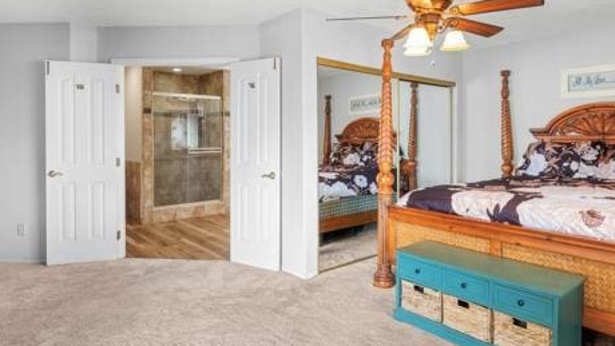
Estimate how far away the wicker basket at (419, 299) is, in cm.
273.6
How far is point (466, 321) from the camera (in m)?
2.500
